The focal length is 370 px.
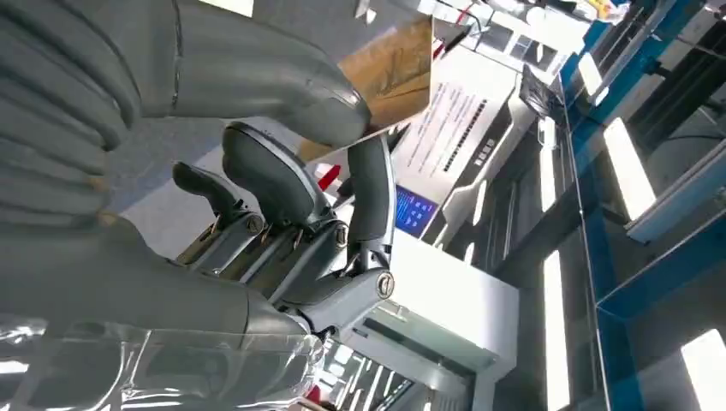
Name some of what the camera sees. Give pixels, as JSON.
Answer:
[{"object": "card", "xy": [390, 73]}]

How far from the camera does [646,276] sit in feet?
7.147

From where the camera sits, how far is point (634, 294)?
228.5cm

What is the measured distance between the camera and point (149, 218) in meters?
1.850
